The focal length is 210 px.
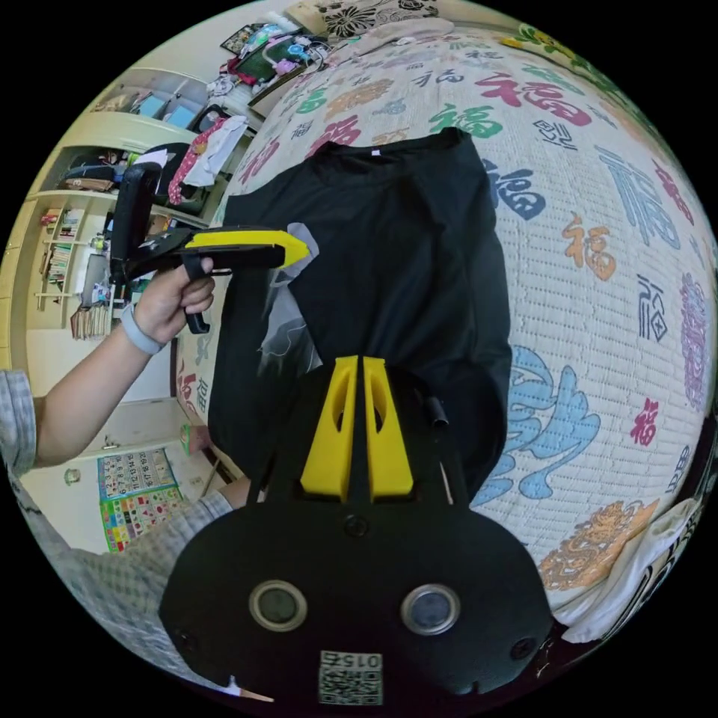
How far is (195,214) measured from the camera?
126.3 cm

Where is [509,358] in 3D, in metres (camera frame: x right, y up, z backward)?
(0.125, 0.006, -0.149)

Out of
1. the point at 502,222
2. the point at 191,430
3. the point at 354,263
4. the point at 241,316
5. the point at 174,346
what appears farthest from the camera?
the point at 174,346

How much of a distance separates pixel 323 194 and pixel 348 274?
150 millimetres

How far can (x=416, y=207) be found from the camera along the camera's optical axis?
0.181 metres

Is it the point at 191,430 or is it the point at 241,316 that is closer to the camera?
the point at 241,316

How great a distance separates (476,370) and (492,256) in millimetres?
103

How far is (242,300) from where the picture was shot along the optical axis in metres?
0.332

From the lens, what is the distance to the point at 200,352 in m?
0.462

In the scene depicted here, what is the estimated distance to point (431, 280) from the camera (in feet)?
0.594

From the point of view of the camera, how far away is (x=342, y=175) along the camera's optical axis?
22.7cm

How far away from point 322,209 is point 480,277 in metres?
0.228

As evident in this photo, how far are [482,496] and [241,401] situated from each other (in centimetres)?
38.0

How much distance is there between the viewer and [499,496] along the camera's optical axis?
152 mm

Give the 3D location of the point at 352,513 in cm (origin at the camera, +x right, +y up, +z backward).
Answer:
(-0.2, -3.9, -4.7)

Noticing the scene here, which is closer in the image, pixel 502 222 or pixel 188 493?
pixel 502 222

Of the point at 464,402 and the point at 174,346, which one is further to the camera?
the point at 174,346

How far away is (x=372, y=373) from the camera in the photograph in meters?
0.107

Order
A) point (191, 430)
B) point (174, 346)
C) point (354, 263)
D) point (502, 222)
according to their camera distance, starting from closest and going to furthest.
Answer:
point (502, 222)
point (354, 263)
point (191, 430)
point (174, 346)

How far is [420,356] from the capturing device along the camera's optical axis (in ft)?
0.584

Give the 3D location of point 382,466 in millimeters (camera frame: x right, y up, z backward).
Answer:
(8, -33, -65)

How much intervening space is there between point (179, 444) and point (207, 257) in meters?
2.051
